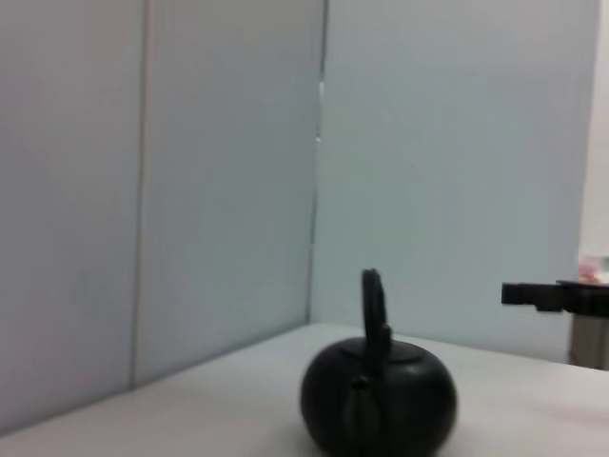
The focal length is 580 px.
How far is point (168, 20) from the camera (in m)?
0.619
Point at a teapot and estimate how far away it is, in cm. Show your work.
Position in the image: (380, 403)
Endpoints: (325, 347), (454, 421)
Apparent size = sqrt((454 - 325)**2 + (421 - 347)**2) = 149 px
Actual size ~ 11.3 cm
Depth = focal length * actual size / apparent size = 580 * 11.3 / 149 = 44.0 cm
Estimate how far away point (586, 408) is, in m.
0.613
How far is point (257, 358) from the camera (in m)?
0.752
